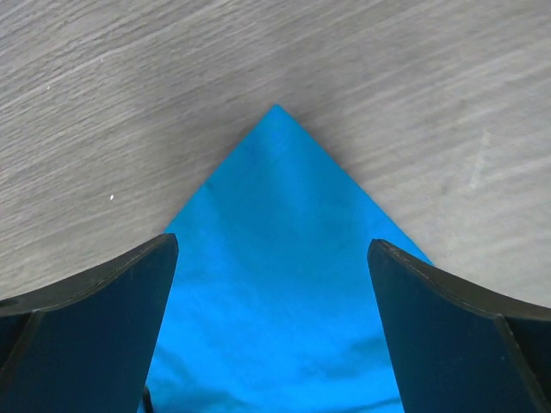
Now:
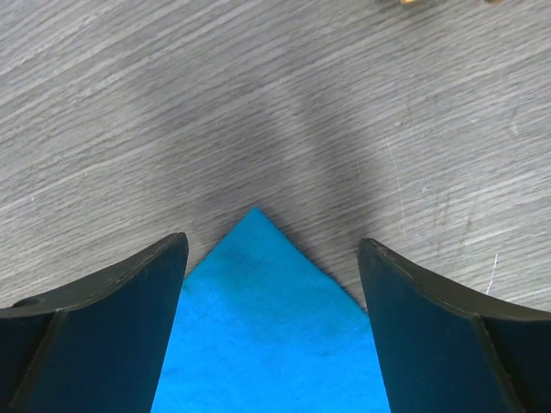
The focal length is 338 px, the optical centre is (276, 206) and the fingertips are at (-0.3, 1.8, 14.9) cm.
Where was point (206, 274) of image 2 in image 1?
[227, 170]
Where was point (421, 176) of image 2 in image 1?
[418, 56]
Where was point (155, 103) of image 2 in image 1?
out of view
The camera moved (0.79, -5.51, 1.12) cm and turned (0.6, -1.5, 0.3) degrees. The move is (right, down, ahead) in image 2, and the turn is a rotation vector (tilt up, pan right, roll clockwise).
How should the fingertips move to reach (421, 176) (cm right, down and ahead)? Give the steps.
Same point in image 1: (418, 56)
Lens distortion: small
Without the rotation = (418, 56) rotated by (-0.6, 1.5, -0.3) degrees = (427, 58)
Disparity in y = 58 - 176 = -118 px
Pixels from centre = 58 - 206 = -148 px
Depth = (focal length * move down - pixels from centre * move ahead) / disparity = (338 * (-5.51) - (-148) * 1.12) / (-118) = (-1862.38 - (-165.76)) / (-118) = -1696.62 / (-118) = 14.4 cm
Right of the camera = (x - centre x) * depth / focal length = (421 - 276) * 14.4 / 338 = 6.2 cm
Down from the camera = (y - centre y) * depth / focal length = (176 - 206) * 14.4 / 338 = -1.3 cm
From the fingertips = (right, down, depth) - fingertips = (6.2, -1.3, 14.4) - (-0.3, 1.8, 14.9) = (6.5, -3.1, -0.5) cm
Between the fingers? no
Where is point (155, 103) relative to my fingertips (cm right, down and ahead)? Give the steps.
Same point in image 1: out of view, so can't triangulate
Depth by eye ~ 14.9 cm
Right of the camera = (x - centre x) * depth / focal length = (155 - 276) * 14.9 / 338 = -5.3 cm
Down from the camera = (y - centre y) * depth / focal length = (103 - 206) * 14.9 / 338 = -4.5 cm
From the fingertips = (right, down, depth) - fingertips = (-5.3, -4.5, 14.9) - (-0.3, 1.8, 14.9) = (-5.0, -6.3, 0.0) cm
Between the fingers? no
